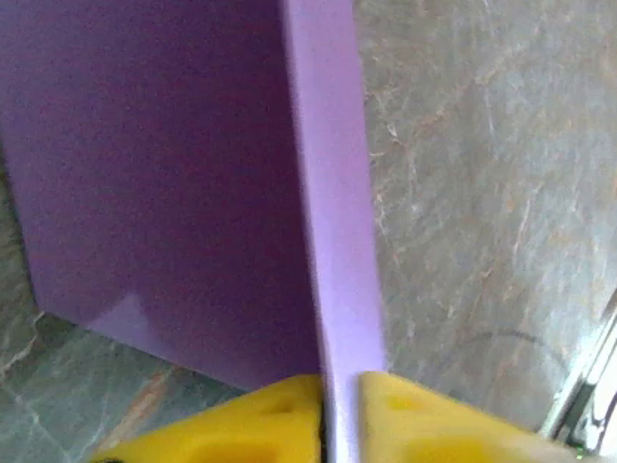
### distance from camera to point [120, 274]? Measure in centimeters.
9.8 cm.

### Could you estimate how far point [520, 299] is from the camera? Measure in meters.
It's about 0.324 m away.

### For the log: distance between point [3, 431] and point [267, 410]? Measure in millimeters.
Roughly 50 mm.

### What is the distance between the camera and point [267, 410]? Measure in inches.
The depth is 3.2 in.

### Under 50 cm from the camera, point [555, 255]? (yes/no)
Yes.

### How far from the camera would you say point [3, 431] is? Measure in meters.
Around 0.101 m.

